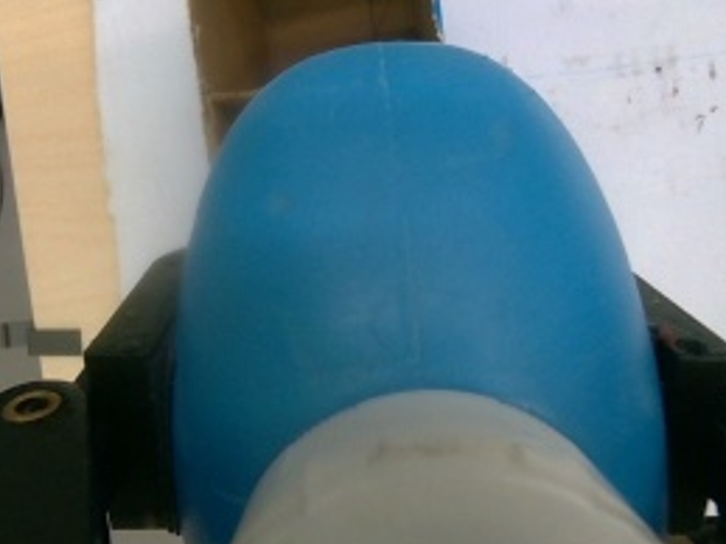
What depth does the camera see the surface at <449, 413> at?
6.2cm.

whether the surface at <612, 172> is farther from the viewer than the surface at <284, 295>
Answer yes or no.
Yes.

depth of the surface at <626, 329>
7.9cm.

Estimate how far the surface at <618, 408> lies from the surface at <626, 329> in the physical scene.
1.0cm.

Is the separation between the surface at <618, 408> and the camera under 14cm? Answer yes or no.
Yes.

